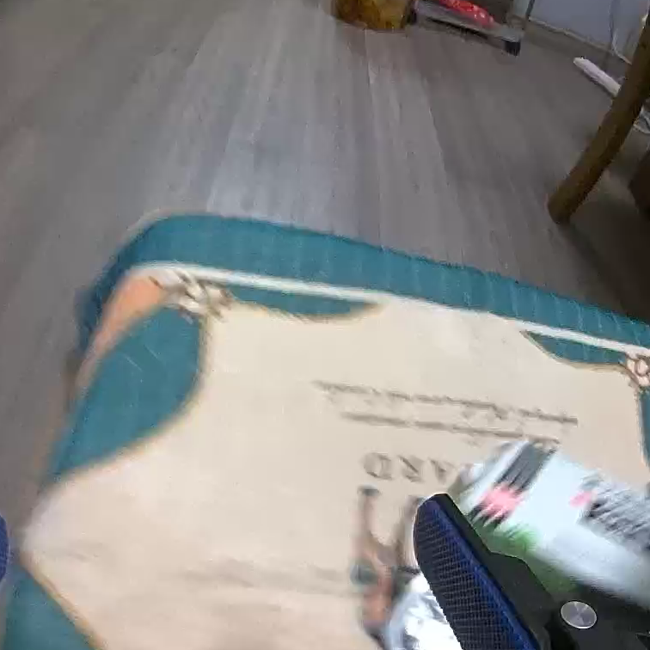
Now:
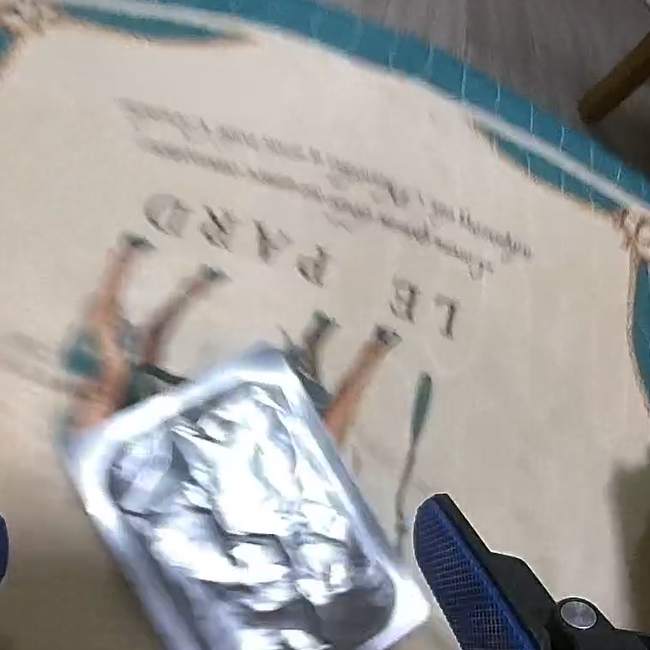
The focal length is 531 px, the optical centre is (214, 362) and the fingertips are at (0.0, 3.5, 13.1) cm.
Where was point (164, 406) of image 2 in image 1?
[419, 584]
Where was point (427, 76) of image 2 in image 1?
[492, 305]
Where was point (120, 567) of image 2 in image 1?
out of view
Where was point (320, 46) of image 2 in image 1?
[424, 301]
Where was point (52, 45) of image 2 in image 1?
[235, 328]
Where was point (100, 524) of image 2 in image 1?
out of view
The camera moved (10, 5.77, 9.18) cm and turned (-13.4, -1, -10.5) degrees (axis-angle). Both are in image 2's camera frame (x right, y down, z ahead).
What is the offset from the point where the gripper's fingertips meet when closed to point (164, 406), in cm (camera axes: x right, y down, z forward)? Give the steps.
In image 1: (419, 584)
Lens distortion: too large to triangulate
Depth ≈ 15.2 cm
Right of the camera = (x − centre x) × depth / focal length = (164 − 214) × 15.2 / 531 = -1.4 cm
Down from the camera = (y − centre y) × depth / focal length = (406 − 362) × 15.2 / 531 = 1.3 cm
From the fingertips = (right, down, depth) − fingertips = (-1.4, 1.3, 15.2) − (0.0, 3.5, 13.1) = (-1.4, -2.2, 2.1) cm
Is that point where the fingertips would close? no
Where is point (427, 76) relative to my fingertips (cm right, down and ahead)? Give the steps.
In image 1: (492, 305)
Lens distortion: too large to triangulate
Depth ≈ 20.6 cm
Right of the camera ≈ 9.9 cm
Down from the camera ≈ -13.3 cm
From the fingertips = (right, down, depth) − fingertips = (9.9, -13.3, 20.6) − (0.0, 3.5, 13.1) = (9.9, -16.8, 7.5) cm
Is that point where the fingertips would close? no
